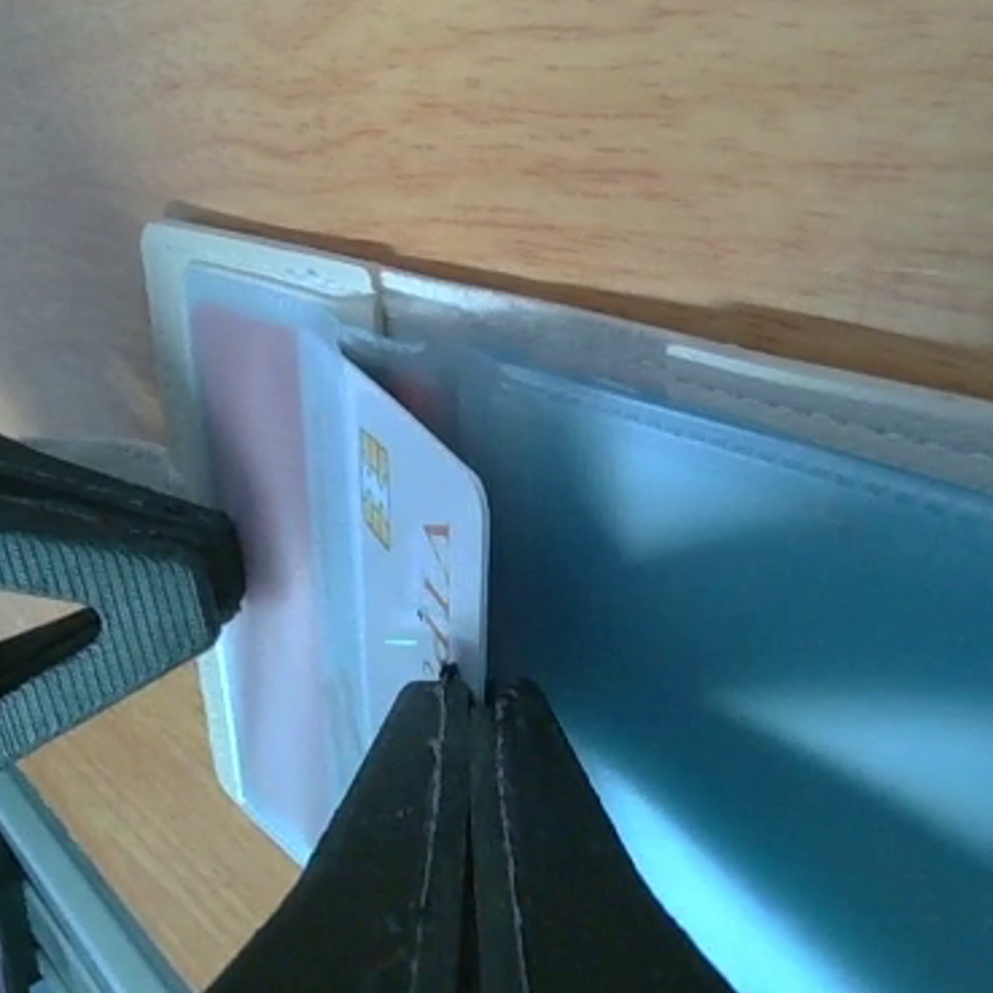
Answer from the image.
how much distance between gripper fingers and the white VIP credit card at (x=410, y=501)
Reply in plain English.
Straight-line range from the fingertips to the white VIP credit card at (x=410, y=501): 0.027 metres.

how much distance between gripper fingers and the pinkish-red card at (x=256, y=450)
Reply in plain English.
Straight-line range from the fingertips to the pinkish-red card at (x=256, y=450): 0.065 metres.

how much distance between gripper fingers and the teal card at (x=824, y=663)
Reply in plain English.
Straight-line range from the fingertips to the teal card at (x=824, y=663): 0.032 metres.

